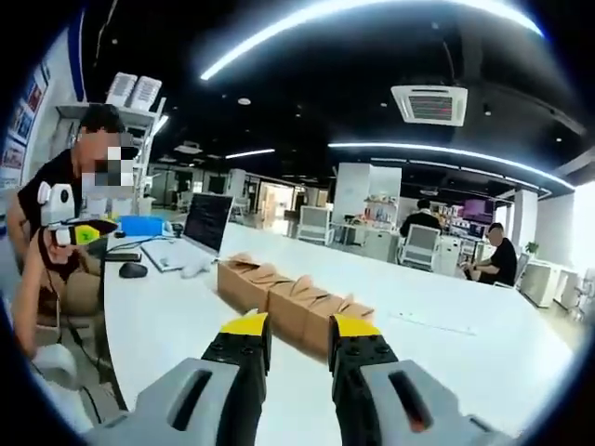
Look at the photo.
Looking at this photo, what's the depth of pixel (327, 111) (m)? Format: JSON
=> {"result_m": 3.1}
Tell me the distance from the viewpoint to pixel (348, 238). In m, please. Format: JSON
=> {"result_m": 4.9}
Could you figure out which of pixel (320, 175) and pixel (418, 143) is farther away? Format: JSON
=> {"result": "pixel (320, 175)"}
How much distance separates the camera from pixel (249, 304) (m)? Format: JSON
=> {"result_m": 0.4}
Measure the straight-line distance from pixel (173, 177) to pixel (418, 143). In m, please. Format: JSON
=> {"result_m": 6.4}
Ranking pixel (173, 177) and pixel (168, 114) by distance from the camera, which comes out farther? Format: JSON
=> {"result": "pixel (173, 177)"}
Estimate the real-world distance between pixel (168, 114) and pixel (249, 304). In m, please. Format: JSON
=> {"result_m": 4.6}
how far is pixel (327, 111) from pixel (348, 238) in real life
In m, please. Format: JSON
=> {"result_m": 3.1}
